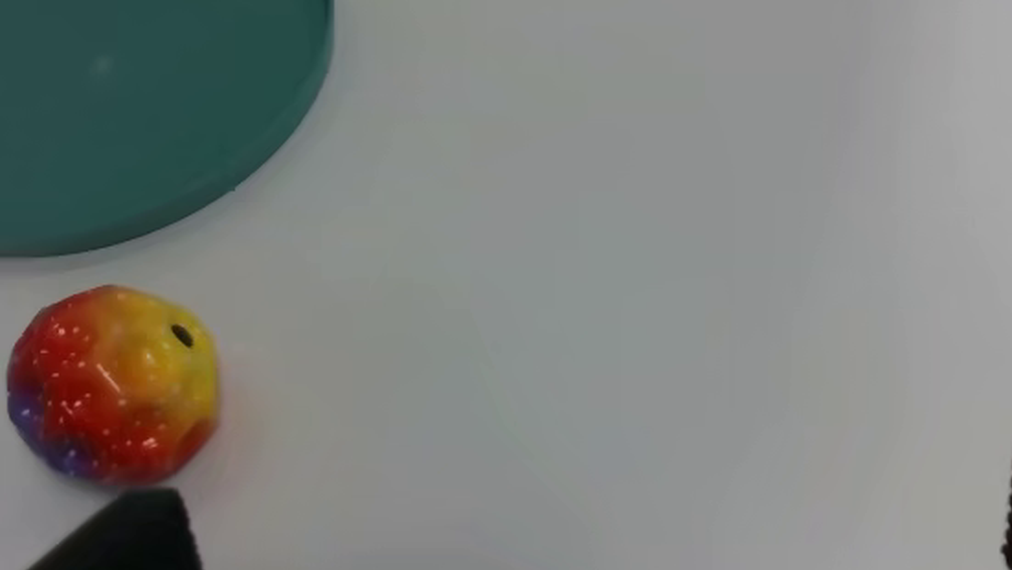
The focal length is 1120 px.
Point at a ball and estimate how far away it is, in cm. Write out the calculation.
Location: (112, 370)
Opposite edges: (112, 285), (112, 482)
Apparent span = 482 - 285 = 197 px
Physical span ≈ 6.8 cm
Distance from the camera = focal length × physical span / apparent span = 1120 × 6.8 / 197 = 38.7 cm
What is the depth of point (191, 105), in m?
0.515
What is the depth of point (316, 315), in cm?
44.0
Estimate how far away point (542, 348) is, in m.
0.424
